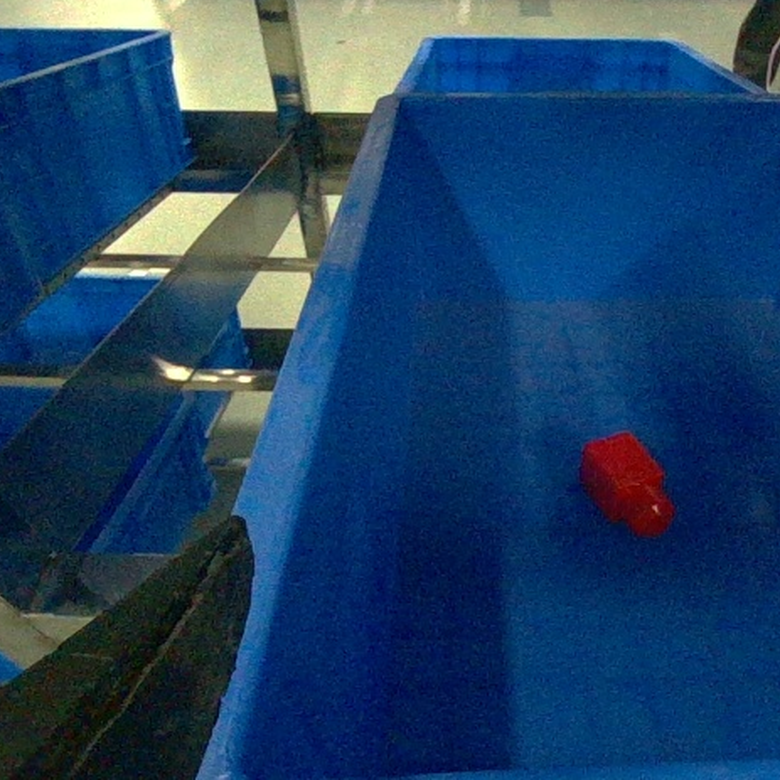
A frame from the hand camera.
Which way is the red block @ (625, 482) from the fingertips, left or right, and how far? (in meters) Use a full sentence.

Lining my fingers up with the red block @ (625, 482) takes a sideways move of 0.071 meters right.

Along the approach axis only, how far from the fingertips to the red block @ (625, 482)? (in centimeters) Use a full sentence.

For the fingertips to be even with the red block @ (625, 482), the arm must advance 21.9 centimeters.

